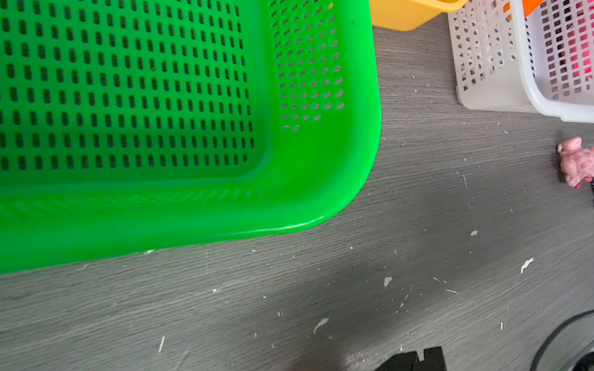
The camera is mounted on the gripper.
Estimate the camera's range to the spot at pixel (501,289). (in mm) Roughly is fine. Answer: Its depth is about 361 millimetres.
Which one is farther, camera-wise: the spot at pixel (590,11) or the spot at pixel (96,300)? Answer: I think the spot at pixel (590,11).
Is the spot at pixel (531,113) less than 300 millimetres out from the lens? Answer: no
closest to cam between the spot at pixel (86,193) and the spot at pixel (562,185)? Answer: That's the spot at pixel (86,193).
Is the gap between the camera and the spot at pixel (140,249) smaller than 70 millimetres? Answer: no
